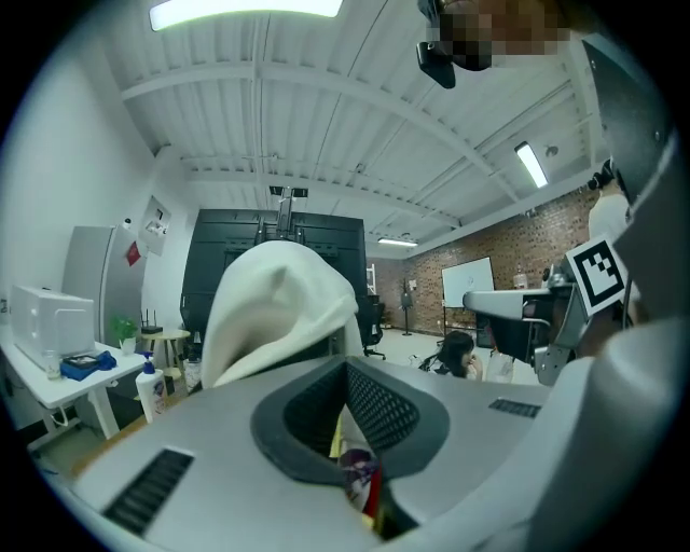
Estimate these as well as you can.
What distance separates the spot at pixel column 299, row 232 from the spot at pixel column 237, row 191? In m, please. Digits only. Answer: 2.58
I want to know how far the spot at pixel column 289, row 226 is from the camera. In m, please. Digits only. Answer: 0.96
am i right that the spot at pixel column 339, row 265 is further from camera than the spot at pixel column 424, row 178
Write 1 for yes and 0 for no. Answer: 0
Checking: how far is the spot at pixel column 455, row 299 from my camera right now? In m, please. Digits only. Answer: 3.22
